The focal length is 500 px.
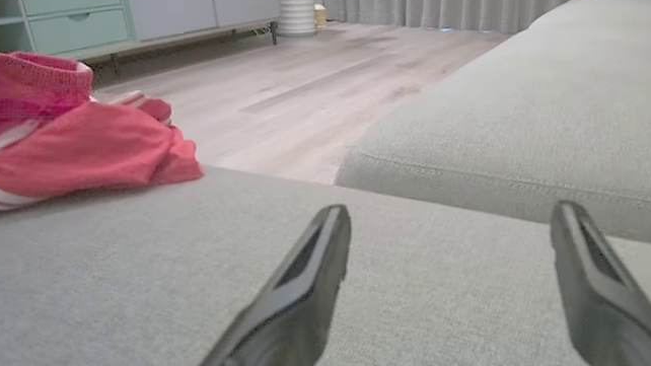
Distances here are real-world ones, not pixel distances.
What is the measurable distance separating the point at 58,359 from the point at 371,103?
5.814ft

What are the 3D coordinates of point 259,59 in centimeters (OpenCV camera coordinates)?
(-34.5, -67.0, 285.2)

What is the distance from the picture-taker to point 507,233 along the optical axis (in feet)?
1.08

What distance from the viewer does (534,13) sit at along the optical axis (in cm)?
330.3

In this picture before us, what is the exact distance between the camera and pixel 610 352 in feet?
0.23

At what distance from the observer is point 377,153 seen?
59.1 cm

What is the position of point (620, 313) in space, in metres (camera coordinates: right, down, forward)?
(0.044, 0.020, 0.069)

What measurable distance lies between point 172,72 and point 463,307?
101.73 inches

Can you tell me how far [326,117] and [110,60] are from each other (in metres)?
1.44

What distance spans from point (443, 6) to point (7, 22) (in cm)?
265.7

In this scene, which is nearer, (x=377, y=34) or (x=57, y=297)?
(x=57, y=297)

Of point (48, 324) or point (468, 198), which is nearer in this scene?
point (48, 324)

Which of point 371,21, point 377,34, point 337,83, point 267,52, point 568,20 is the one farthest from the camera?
point 371,21

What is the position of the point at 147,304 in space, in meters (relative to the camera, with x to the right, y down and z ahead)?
(-0.090, 0.063, 0.287)

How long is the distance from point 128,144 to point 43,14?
2.02 meters

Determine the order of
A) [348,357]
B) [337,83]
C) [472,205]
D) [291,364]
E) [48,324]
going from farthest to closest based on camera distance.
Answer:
[337,83] > [472,205] > [48,324] > [348,357] > [291,364]

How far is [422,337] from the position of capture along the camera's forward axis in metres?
0.23

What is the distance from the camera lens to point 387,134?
611 mm

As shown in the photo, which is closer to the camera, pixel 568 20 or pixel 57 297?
pixel 57 297

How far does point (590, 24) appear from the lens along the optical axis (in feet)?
4.07

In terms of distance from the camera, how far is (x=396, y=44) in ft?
10.31

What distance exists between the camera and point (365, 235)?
336mm

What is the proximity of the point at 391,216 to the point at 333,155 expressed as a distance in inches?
44.80
